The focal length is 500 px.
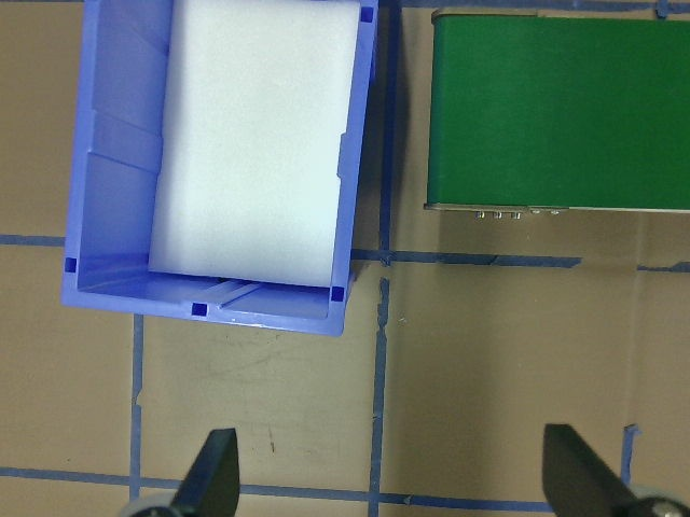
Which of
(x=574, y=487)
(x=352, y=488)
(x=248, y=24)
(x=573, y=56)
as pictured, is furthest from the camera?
(x=352, y=488)

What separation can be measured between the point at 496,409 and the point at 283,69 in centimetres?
37.0

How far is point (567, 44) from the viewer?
390mm

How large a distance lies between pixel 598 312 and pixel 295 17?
1.258 feet

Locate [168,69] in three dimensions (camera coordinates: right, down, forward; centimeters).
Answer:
(-15.9, -16.7, 44.0)

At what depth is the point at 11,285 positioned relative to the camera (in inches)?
19.66

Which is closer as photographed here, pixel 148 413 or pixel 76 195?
pixel 76 195

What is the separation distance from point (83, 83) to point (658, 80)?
1.416ft

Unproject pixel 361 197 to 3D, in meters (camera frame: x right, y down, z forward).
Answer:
(0.012, -0.058, 0.474)

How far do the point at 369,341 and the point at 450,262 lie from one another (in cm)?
10.9

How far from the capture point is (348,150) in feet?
1.121

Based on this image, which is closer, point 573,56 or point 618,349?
point 573,56

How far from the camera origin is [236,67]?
43.7 centimetres

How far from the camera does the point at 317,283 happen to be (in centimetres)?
44.1

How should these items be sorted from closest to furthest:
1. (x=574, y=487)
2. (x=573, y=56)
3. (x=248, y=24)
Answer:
(x=574, y=487) < (x=573, y=56) < (x=248, y=24)

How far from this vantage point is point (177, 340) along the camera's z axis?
49.2 centimetres

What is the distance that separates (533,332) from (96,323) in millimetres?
426

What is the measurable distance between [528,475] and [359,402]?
0.176m

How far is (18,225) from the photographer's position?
496 mm

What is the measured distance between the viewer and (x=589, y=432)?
473 mm

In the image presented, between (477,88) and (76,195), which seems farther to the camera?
(477,88)

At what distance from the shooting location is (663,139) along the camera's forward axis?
0.389 meters

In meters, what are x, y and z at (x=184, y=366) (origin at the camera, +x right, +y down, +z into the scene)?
(-0.162, 0.106, 0.493)
